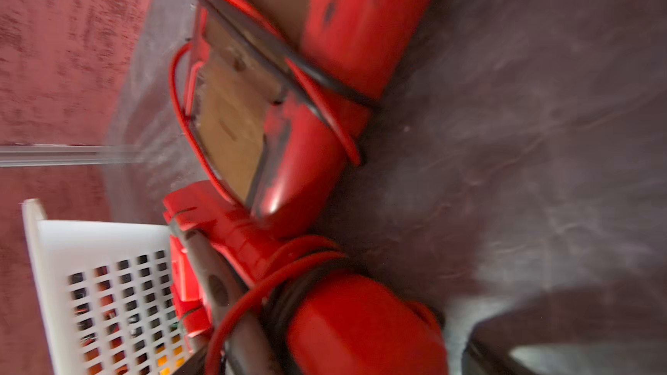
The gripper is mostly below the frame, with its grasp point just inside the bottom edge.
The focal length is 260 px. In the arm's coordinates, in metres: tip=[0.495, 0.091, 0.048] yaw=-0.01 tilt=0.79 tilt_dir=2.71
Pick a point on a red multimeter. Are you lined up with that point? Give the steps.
Red multimeter: pixel (357, 317)
Where the gripper would land if lowered vertically: (339, 358)
Offset right in the image ≈ 0.013 m
Offset up in the image ≈ 0.024 m
Image right, in the arm's axes = (cos(yaw), sin(yaw)) = (cos(-0.01), sin(-0.01)) = (1.000, -0.010)
Image up, in the arm's axes = (-sin(yaw), cos(yaw)) = (0.010, 1.000)
Move = offset right · image right + offset up · image up = 0.013 · (1.000, -0.010) + 0.024 · (0.010, 1.000) = (0.013, 0.024) m
New position = tip + move = (0.495, 0.091) + (0.013, 0.024) = (0.508, 0.115) m
Distance to move = √(0.013² + 0.024²) = 0.027 m
Lined up (within 0.02 m)? 0.027 ≥ 0.02, so no
